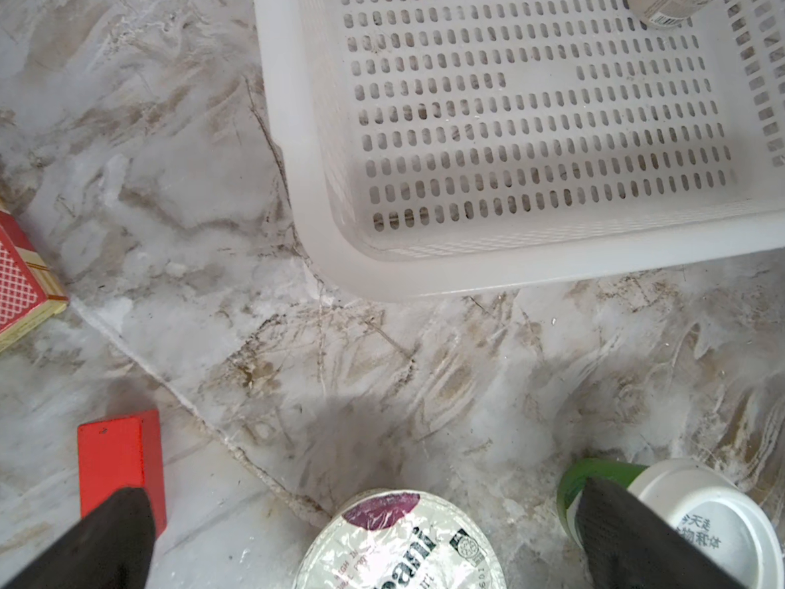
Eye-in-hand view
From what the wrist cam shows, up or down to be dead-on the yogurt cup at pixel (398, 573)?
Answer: down
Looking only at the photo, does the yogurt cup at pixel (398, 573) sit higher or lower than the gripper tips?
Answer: lower
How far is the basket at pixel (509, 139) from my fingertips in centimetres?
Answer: 23.6
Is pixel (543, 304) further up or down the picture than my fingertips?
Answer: up
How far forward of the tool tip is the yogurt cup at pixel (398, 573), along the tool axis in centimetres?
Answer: 4.7
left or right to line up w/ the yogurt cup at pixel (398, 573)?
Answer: right
